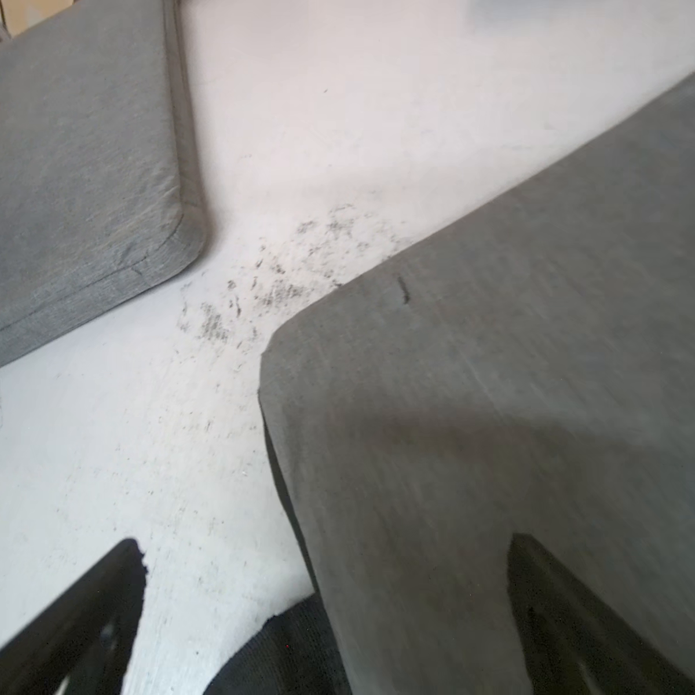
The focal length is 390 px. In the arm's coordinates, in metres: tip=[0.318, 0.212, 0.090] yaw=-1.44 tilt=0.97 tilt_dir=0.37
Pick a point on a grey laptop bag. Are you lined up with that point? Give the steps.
Grey laptop bag: pixel (35, 213)
Spot straight below the gripper: (363, 564)
Offset right in the image: about -0.245 m
Offset up in the image: about 0.223 m
Image right, in the arm's axes = (cos(yaw), sin(yaw)) = (cos(-1.44), sin(-1.44)) = (0.130, -0.991)
Image up, in the arm's axes = (-sin(yaw), cos(yaw)) = (0.991, 0.130)
Move = offset right * image right + offset up * image up = -0.245 * (0.130, -0.991) + 0.223 * (0.991, 0.130) = (0.189, 0.272) m
Target = tip + move = (0.318, 0.212) + (0.189, 0.272) = (0.507, 0.484) m
Distance to move = sqrt(0.189^2 + 0.272^2) = 0.331 m
Lined up (within 0.02 m)? 0.331 >= 0.02, so no
